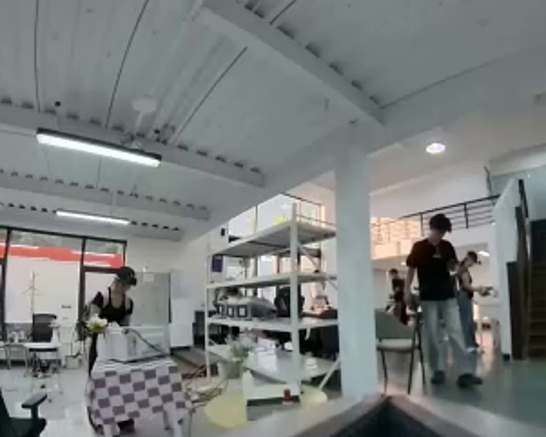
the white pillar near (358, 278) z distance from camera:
2.18 m
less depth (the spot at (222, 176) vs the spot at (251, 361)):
the spot at (251, 361)
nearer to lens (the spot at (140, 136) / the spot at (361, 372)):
the spot at (361, 372)
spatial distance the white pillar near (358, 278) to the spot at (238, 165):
2.20 m
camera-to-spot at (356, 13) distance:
1.50 m
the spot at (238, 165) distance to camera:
3.65 m
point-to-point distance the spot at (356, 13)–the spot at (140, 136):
2.45 m
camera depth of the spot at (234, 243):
3.09 m
